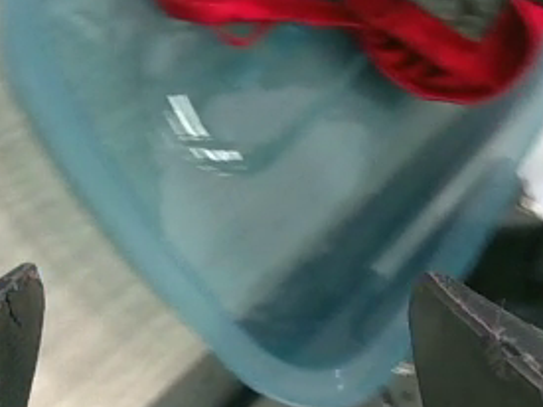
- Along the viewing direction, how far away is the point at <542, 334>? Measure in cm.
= 11.0
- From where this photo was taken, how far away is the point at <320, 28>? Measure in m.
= 0.441
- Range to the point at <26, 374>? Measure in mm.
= 138
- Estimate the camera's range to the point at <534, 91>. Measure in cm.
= 58.5
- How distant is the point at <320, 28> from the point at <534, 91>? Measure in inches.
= 8.7
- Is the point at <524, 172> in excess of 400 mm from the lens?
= Yes
